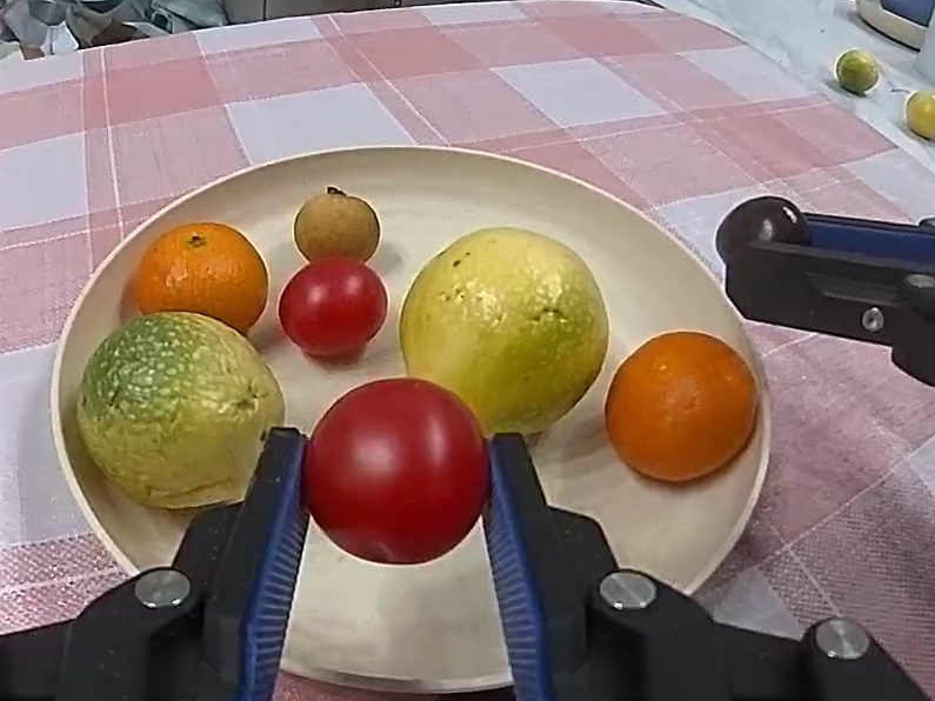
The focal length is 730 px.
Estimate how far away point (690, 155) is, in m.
0.331
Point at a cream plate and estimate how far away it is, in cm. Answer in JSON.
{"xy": [736, 467], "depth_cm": 16.6}
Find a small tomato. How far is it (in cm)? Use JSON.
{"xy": [333, 305], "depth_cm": 20.4}
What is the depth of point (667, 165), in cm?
32.3
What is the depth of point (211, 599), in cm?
7.6
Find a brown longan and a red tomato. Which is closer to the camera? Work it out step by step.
Brown longan: pixel (339, 226), depth ≈ 23.4 cm
Red tomato: pixel (398, 467), depth ≈ 10.6 cm
Comparison: 10.6 < 23.4
Closer to the camera: red tomato
